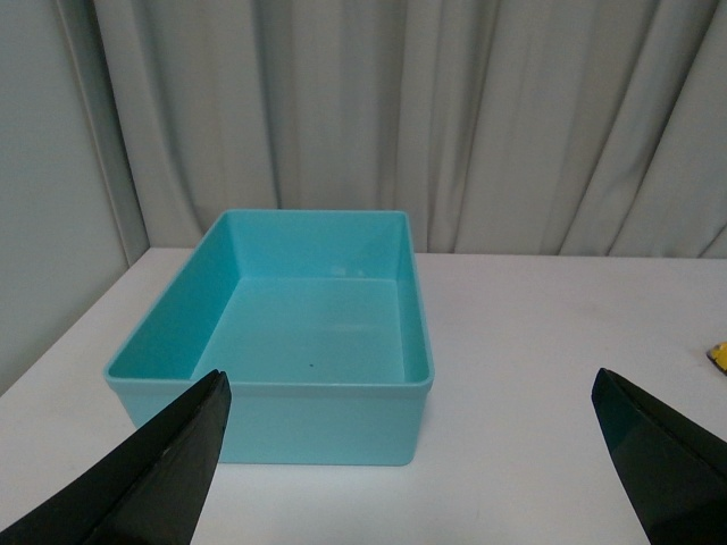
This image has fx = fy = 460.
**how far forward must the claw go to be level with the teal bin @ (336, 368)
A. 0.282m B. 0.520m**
A

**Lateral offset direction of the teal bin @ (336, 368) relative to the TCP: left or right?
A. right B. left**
B

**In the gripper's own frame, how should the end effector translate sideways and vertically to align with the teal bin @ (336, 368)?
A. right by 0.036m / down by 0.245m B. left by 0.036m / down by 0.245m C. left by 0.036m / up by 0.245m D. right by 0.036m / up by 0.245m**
B

